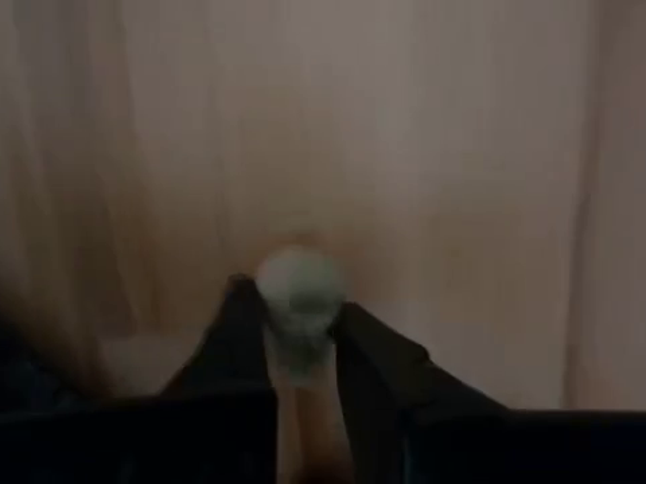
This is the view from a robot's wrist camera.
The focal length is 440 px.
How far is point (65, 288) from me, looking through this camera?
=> 11.6cm.
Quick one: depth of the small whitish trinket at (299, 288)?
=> 10.5cm.
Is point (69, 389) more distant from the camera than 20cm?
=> No.
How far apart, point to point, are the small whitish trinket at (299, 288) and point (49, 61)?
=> 8.4cm.
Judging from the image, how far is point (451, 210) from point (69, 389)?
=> 11.8cm.
